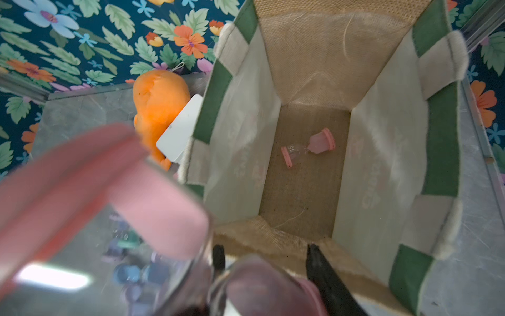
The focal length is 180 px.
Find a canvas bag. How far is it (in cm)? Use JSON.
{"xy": [356, 67], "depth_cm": 25.1}
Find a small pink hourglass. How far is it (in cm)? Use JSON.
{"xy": [321, 142], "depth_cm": 34.3}
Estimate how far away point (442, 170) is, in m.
0.13
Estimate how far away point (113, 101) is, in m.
0.52
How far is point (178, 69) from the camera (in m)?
0.46
